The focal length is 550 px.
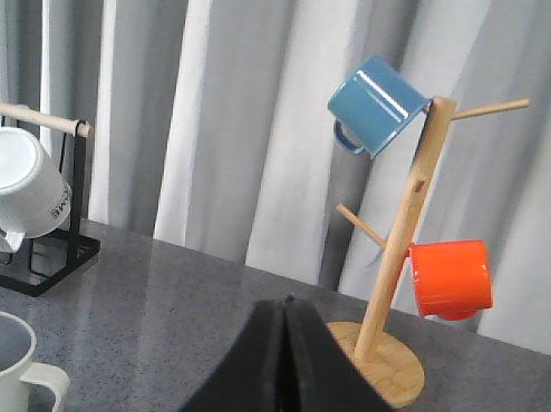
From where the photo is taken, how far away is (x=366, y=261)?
71.1 centimetres

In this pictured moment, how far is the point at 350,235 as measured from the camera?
730 mm

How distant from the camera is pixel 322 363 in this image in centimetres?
8.5

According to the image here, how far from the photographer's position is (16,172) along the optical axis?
528 millimetres

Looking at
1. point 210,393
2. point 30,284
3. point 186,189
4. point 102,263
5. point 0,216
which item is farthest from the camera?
point 186,189

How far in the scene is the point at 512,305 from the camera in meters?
0.676

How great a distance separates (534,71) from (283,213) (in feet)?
1.115

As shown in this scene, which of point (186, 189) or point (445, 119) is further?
point (186, 189)

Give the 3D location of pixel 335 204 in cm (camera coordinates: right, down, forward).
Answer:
(7.9, -0.2, 72.0)

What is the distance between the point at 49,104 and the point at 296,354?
2.470 ft

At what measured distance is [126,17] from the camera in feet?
2.282

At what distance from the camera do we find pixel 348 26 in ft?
2.099

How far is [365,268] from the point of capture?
0.715 m

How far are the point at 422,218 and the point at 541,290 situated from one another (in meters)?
0.162

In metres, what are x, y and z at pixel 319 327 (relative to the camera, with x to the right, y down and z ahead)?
(0.008, 0.022, 0.098)

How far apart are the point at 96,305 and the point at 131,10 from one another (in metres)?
0.366

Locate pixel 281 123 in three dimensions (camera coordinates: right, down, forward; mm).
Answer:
(8, -106, 700)

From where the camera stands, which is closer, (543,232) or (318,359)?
(318,359)

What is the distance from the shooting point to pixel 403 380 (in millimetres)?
557

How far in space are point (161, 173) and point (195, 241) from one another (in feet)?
0.351

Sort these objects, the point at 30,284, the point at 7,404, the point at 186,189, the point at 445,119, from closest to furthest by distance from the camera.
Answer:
the point at 7,404 → the point at 445,119 → the point at 30,284 → the point at 186,189

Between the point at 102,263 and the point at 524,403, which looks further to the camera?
the point at 102,263

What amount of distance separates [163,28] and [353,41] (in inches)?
9.76
